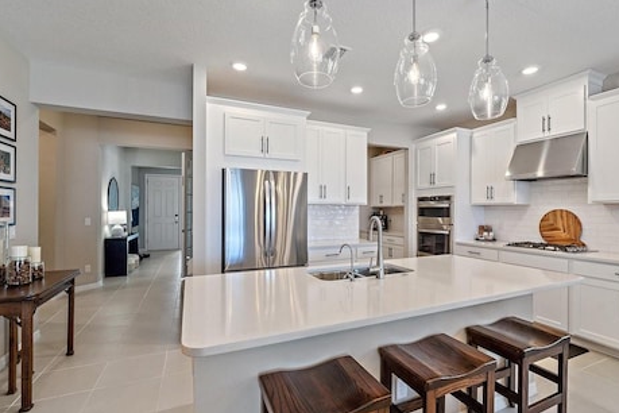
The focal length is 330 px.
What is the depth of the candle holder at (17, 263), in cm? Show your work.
Endpoints: (19, 245), (19, 285)
Physical size ≈ 29.3 cm
Apparent size = 285 − 245 = 40 px
Depth = focal length × physical size ÷ apparent size = 330 × 29.3 ÷ 40 = 241.7 cm
